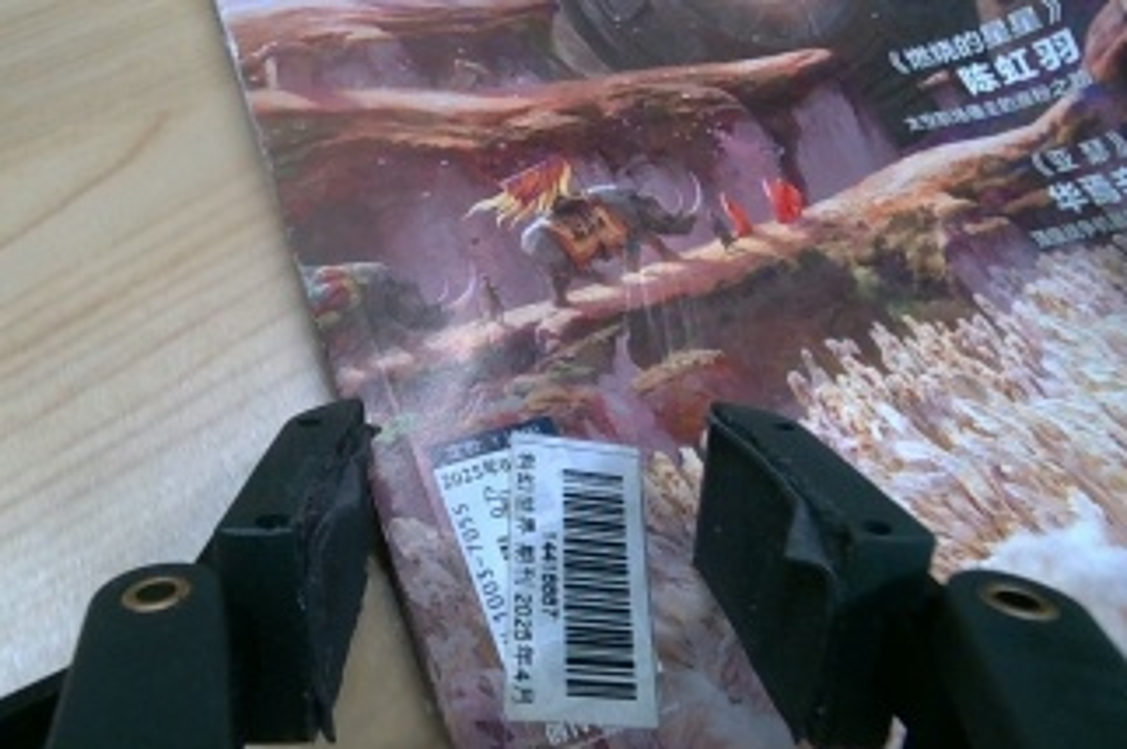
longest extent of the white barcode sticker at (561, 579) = 4 centimetres
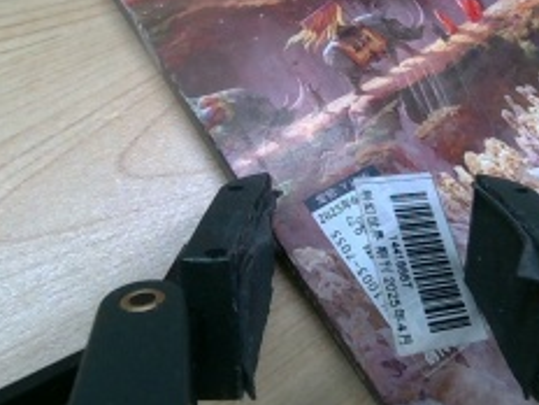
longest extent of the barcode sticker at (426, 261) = 4 centimetres
